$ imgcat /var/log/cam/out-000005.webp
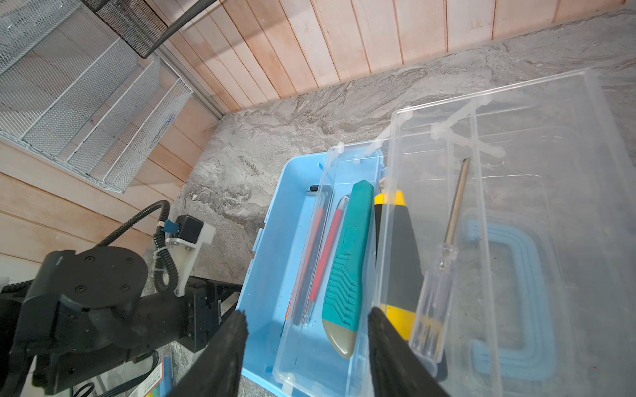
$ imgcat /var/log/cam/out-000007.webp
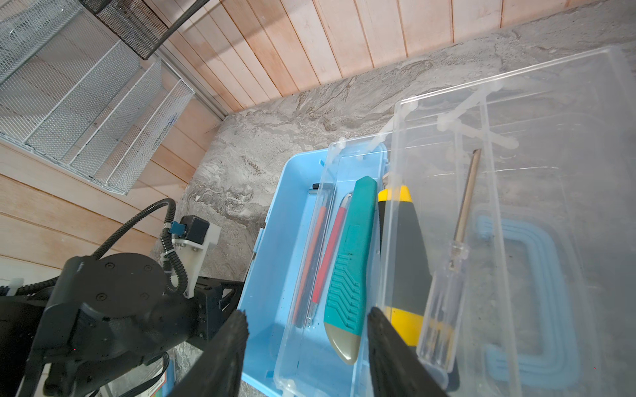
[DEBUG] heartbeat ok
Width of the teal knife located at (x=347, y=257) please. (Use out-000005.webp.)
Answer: ~0.029 m
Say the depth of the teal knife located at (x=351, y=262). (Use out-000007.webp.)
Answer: ~0.199 m
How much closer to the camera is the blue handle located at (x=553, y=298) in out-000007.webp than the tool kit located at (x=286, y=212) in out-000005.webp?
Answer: 0.165 m
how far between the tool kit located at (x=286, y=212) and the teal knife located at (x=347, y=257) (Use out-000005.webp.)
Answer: ~0.156 m
